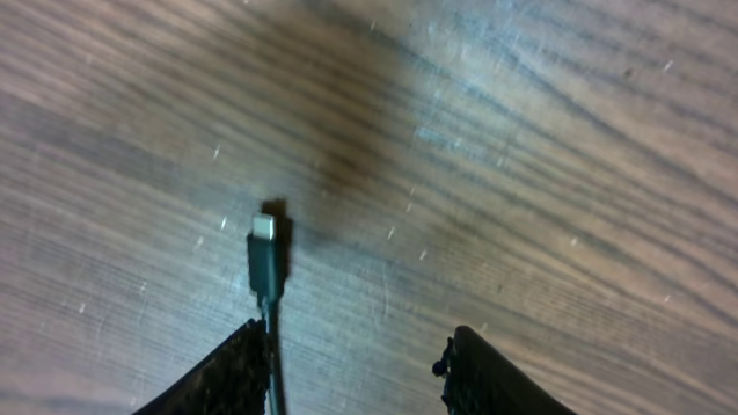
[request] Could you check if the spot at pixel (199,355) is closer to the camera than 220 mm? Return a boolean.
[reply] true
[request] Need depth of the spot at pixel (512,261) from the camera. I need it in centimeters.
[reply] Looks like 12.4 cm.
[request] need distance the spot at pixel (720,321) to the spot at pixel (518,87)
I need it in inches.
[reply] approx 4.4 in
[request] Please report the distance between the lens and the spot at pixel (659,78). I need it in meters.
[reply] Somewhere near 0.107 m.
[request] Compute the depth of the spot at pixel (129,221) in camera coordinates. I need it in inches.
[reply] Depth: 4.7 in.
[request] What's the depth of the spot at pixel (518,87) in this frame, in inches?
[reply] About 4.3 in.
